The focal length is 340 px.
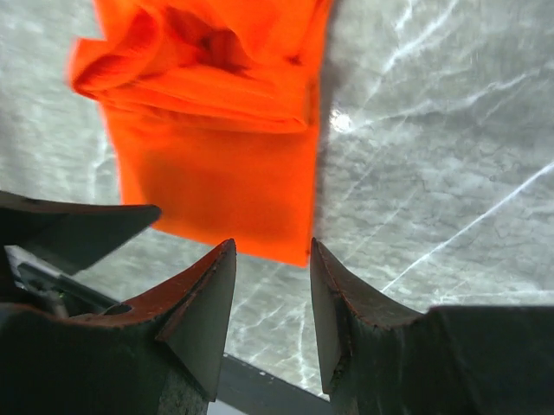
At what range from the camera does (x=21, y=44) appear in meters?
0.293

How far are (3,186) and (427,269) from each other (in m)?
0.500

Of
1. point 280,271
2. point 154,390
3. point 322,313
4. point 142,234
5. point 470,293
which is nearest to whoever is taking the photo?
point 154,390

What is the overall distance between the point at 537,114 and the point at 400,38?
84mm

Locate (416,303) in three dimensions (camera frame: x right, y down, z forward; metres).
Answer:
(0.108, 0.079, 0.274)

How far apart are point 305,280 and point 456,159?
0.539 ft

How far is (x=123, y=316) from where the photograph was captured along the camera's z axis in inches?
2.74

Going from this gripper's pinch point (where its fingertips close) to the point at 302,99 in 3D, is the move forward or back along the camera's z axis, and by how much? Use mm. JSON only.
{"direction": "forward", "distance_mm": 44}

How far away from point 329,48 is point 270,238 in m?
0.146

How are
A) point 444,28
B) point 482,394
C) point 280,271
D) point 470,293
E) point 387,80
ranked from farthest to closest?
point 280,271 > point 470,293 > point 387,80 > point 444,28 > point 482,394

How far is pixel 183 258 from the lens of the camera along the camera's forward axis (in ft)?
1.185

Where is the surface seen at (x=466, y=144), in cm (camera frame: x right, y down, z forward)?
(10.8, -3.6, 20.0)

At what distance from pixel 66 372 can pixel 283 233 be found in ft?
0.760

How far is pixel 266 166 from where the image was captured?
24.6cm

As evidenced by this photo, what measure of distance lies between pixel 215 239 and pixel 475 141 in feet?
0.676

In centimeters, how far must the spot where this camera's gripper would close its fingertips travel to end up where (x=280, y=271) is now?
17.0

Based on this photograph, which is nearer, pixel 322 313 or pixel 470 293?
pixel 322 313

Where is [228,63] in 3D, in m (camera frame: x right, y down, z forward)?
(-0.035, -0.090, 0.215)

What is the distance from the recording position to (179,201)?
0.279 meters

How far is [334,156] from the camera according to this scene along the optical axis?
9.30 inches

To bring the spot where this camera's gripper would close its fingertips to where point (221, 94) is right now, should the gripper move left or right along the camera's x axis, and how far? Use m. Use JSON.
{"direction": "left", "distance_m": 0.032}

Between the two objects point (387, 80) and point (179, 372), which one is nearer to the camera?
point (179, 372)

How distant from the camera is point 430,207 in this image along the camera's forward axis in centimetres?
22.8

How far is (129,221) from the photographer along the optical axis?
0.238 m

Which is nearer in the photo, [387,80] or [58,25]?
[387,80]

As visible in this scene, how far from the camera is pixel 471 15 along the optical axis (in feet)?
0.555

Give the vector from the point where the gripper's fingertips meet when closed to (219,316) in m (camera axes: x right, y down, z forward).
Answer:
(-0.017, 0.019, -0.033)
